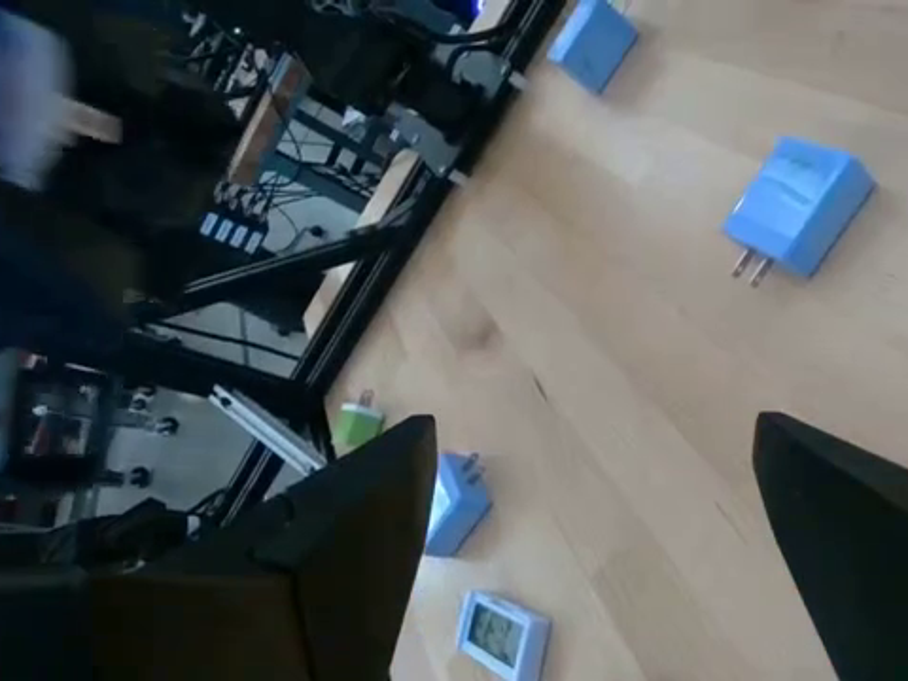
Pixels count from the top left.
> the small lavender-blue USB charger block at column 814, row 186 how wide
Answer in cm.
About 4.8 centimeters
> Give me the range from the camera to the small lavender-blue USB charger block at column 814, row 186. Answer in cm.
About 28.0 centimeters
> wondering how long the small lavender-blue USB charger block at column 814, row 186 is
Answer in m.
About 0.073 meters
